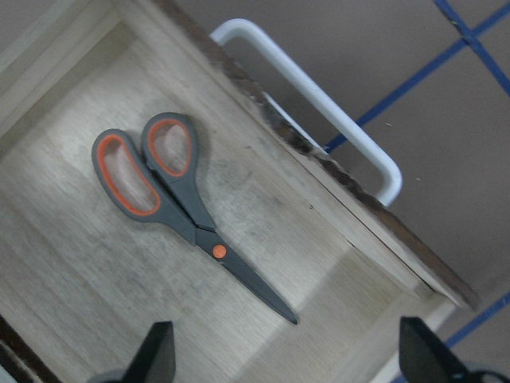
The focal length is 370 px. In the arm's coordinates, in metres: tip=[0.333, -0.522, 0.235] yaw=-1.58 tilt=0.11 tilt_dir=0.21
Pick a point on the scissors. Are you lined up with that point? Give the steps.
Scissors: at (153, 191)
Where the gripper would land: (277, 269)
Error right in the picture ≈ -0.089 m
Error up in the picture ≈ 0.061 m
Picture right, in the arm's axes = (cos(yaw), sin(yaw)) = (cos(-1.58), sin(-1.58)) = (-0.009, -1.000)
Picture up, in the arm's axes = (-sin(yaw), cos(yaw)) = (1.000, -0.009)
Move = error right × picture right + error up × picture up = -0.089 × (-0.009, -1.000) + 0.061 × (1.000, -0.009) = (0.062, 0.088) m
Target = tip + move = (0.333, -0.522) + (0.062, 0.088) = (0.395, -0.434) m
Distance to move = √(0.062² + 0.088²) = 0.108 m
Lined up (within 0.02 m)? 0.108 ≥ 0.02, so no
